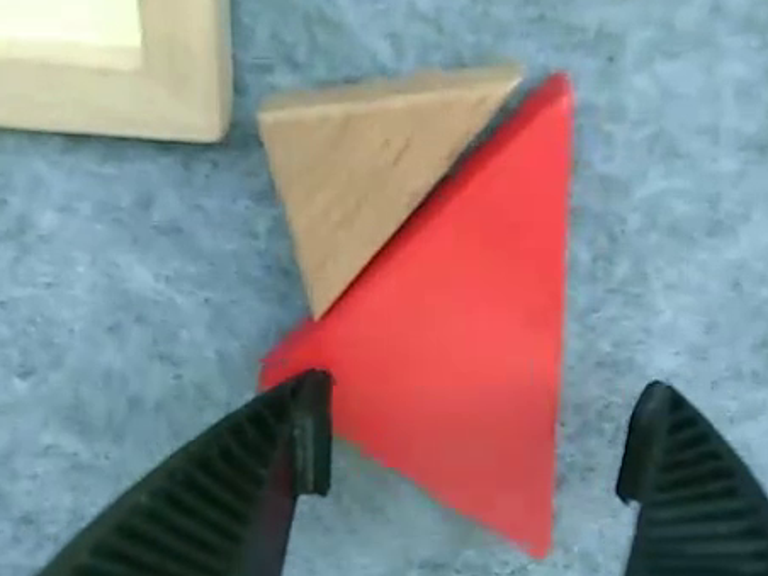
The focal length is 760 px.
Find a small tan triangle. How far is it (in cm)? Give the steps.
Location: (357, 152)
Edge pixels: (302, 91), (424, 198)
Span in the image = √((424 − 302)² + (198 − 91)²) = 162 px
Physical span ≈ 2.2 cm
Depth = focal length × physical span ÷ span in the image = 760 × 2.2 ÷ 162 = 10.3 cm
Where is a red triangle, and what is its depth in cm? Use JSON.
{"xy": [437, 347], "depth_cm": 11.6}
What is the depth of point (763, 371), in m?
0.130
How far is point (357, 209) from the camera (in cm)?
10.9
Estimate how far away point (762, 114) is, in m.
0.107
